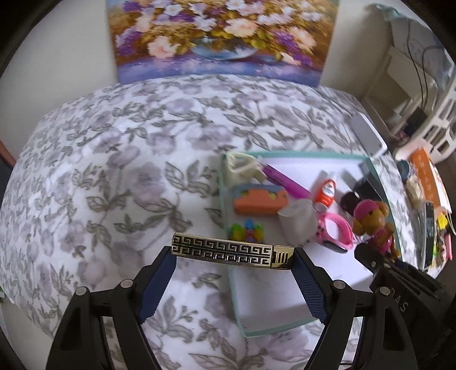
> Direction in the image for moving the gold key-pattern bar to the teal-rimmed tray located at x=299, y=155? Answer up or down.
Up
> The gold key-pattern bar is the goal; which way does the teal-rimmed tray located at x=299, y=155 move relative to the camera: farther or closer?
Closer
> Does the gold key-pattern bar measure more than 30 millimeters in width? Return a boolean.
False
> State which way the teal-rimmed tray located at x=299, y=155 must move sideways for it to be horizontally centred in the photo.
Left
